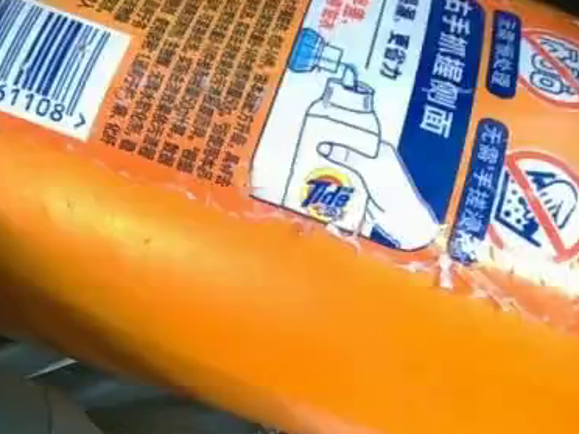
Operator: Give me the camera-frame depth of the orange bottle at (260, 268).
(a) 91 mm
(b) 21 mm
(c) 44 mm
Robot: a
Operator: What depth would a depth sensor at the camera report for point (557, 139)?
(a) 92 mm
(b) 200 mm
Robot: a
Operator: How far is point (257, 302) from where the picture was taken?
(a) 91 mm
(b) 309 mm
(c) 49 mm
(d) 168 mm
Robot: a
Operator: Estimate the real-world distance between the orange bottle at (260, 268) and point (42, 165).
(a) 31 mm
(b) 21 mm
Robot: a
